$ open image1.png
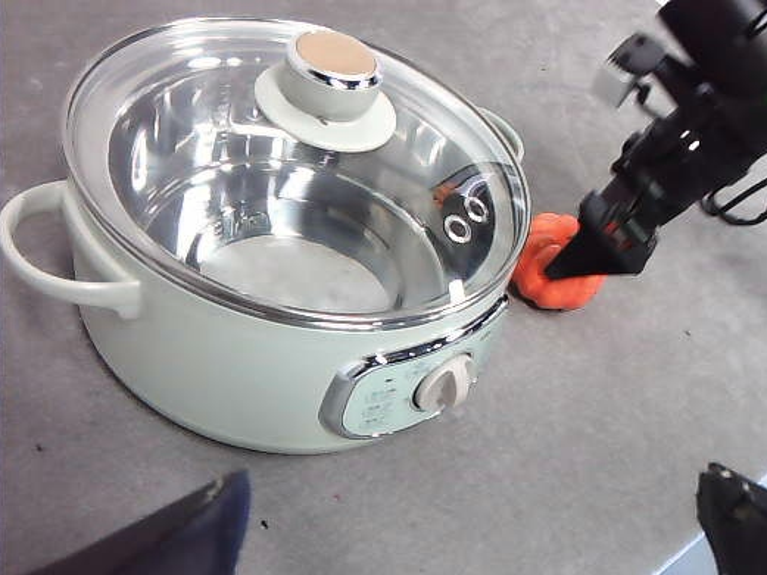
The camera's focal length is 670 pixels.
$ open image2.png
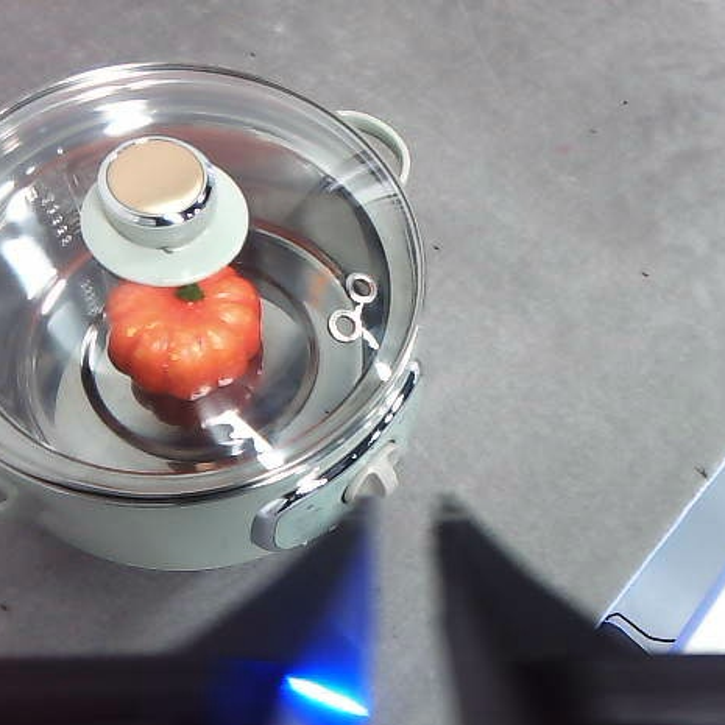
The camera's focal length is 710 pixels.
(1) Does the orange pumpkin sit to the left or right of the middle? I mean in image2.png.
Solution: left
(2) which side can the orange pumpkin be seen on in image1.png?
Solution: right
